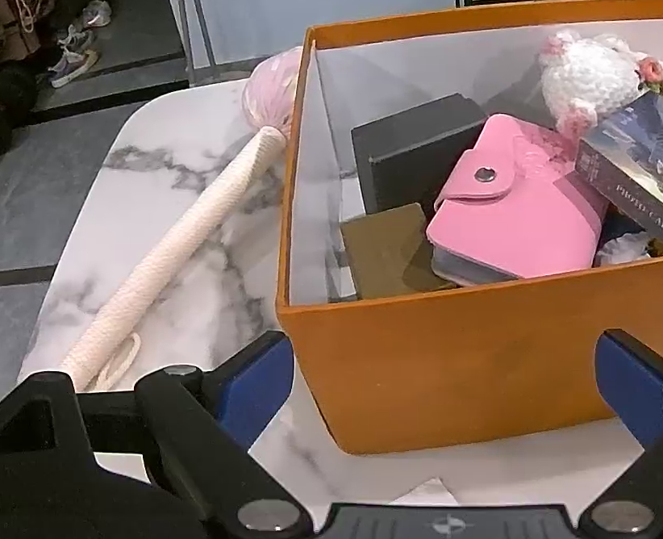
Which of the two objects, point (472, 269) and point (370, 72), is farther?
point (370, 72)

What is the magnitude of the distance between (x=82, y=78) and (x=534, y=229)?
242.3cm

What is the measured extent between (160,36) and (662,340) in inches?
99.64

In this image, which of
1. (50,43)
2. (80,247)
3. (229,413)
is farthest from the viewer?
(50,43)

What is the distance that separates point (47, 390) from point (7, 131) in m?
2.283

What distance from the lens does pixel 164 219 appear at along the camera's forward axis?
42.2 centimetres

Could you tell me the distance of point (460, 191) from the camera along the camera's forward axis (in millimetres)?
264

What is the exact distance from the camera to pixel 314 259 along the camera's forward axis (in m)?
0.255

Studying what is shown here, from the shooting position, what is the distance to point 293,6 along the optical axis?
175.2 cm

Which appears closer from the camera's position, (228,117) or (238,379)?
(238,379)

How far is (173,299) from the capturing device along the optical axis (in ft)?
1.207

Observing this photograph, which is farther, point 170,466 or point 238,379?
point 238,379

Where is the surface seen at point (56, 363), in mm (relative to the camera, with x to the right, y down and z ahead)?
(-175, 62, 351)

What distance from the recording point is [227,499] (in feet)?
0.229

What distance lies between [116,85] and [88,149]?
39.8 cm

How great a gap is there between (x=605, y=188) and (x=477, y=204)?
60 millimetres

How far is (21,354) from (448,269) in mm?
1387

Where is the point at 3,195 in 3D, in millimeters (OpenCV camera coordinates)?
(-1121, -208, 1810)

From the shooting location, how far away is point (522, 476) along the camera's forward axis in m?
0.254

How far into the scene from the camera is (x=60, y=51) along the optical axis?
2.372m

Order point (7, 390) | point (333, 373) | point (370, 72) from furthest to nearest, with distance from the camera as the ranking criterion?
point (7, 390) → point (370, 72) → point (333, 373)

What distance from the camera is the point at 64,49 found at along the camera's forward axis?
231.8 centimetres

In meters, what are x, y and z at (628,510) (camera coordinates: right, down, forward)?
(0.033, 0.029, 0.060)
